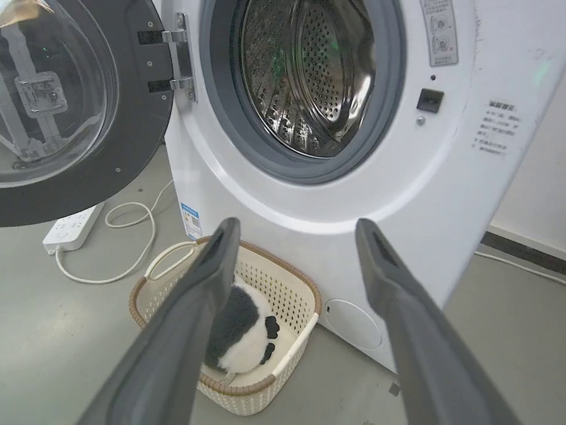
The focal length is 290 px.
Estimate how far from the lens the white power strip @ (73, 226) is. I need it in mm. 829 mm
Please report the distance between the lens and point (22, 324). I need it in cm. 60.5 cm
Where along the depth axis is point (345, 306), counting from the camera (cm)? 49.6 cm
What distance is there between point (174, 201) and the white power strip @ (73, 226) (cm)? 29.2 cm
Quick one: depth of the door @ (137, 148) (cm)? 51.1 cm
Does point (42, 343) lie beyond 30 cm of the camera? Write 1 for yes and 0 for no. 1
